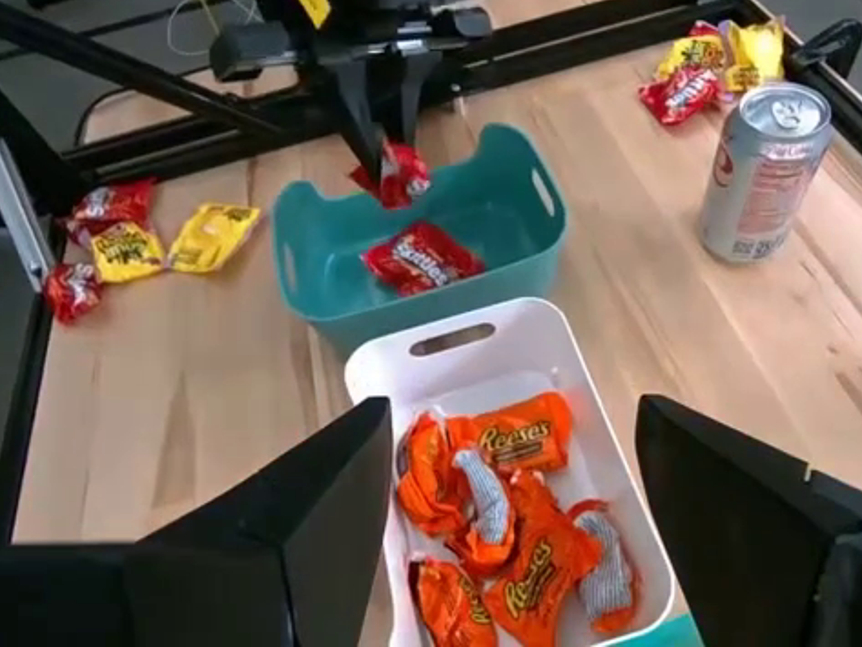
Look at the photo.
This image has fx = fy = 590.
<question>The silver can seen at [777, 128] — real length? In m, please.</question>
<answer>About 0.127 m, I think.</answer>
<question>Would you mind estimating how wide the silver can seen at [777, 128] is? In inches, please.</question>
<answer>Maybe 2.5 in.</answer>
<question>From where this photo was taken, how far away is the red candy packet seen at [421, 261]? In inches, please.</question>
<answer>It's about 19.1 in away.</answer>
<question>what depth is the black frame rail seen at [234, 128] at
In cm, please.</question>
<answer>The black frame rail seen at [234, 128] sits about 59.9 cm away.</answer>
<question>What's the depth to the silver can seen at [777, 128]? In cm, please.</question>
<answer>Approximately 37.0 cm.</answer>
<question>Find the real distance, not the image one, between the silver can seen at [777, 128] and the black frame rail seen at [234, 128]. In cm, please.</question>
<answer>It's about 49.5 cm.</answer>
